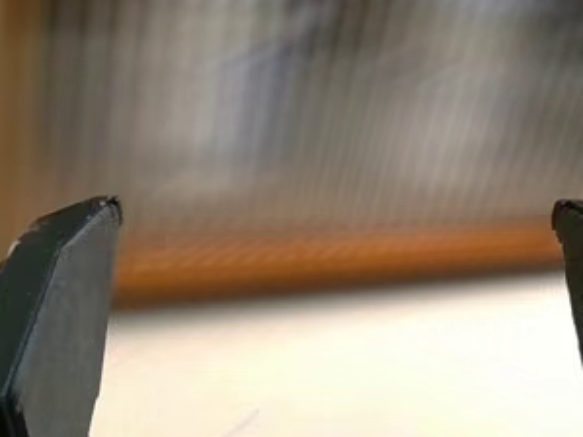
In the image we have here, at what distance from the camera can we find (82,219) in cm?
9.4

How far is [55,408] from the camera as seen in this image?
78mm

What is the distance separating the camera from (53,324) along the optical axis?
7.8cm

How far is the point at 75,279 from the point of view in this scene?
87 mm
